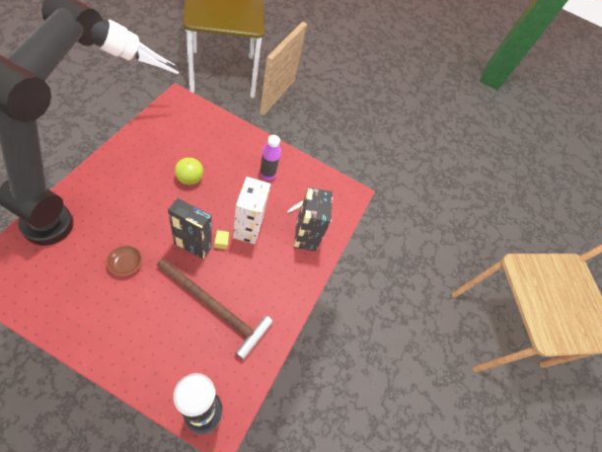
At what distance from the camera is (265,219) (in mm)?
1113

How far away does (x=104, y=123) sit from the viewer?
2239 mm

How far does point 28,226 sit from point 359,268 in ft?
4.981

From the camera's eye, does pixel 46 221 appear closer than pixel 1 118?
No

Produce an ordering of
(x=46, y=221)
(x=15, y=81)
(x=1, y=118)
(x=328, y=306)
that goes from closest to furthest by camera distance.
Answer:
(x=15, y=81), (x=1, y=118), (x=46, y=221), (x=328, y=306)

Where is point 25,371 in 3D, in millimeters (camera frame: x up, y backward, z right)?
(-582, -1575, -1102)

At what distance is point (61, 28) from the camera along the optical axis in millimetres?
827

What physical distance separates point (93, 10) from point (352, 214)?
82.9cm

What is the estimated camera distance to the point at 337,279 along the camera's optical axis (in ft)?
6.677

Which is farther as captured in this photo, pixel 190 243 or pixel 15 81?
pixel 190 243

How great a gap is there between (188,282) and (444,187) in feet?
6.481

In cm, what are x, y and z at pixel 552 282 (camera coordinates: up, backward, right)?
(-24.5, -171.2, 108.5)

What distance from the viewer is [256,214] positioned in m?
0.939

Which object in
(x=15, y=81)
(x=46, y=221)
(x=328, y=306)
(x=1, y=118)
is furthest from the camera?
(x=328, y=306)

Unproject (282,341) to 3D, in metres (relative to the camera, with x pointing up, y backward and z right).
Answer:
(-0.280, -0.954, -0.044)

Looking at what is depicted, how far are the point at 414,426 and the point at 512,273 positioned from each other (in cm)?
79.5

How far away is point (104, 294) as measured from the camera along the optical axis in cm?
92.9

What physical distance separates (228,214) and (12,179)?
0.491 meters

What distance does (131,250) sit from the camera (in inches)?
38.71

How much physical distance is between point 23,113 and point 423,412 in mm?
1840

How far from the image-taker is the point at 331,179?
122.9 centimetres

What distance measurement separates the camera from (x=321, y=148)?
2458 millimetres
